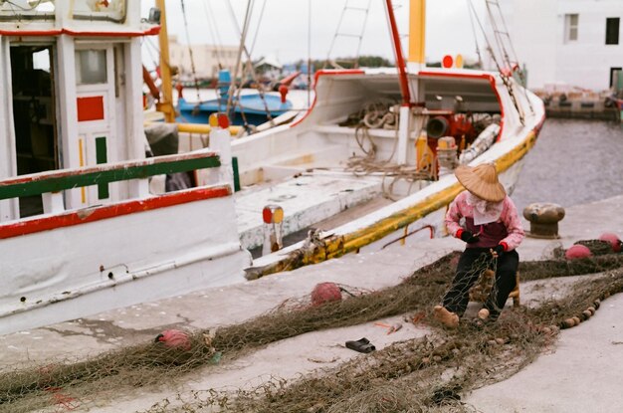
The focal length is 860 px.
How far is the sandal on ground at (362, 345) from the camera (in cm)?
577.0
